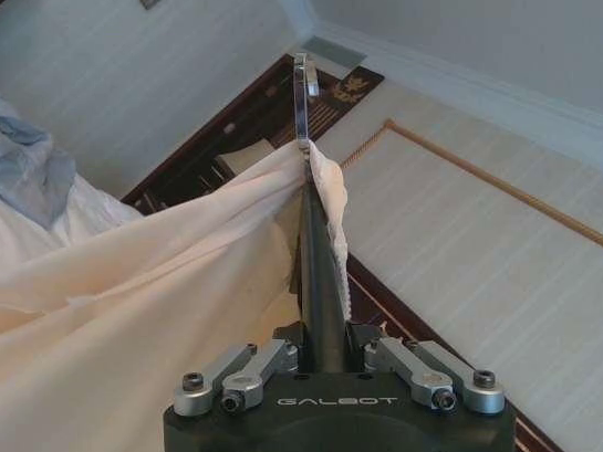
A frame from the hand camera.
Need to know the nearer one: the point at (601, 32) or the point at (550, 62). the point at (601, 32)
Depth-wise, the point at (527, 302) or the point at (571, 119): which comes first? the point at (527, 302)
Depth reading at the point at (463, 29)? approx. 2.47 meters
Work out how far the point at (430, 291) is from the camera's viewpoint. approx. 2.04 meters
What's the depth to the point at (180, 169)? approx. 3.77 meters
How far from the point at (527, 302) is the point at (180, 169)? approx. 2.90 meters
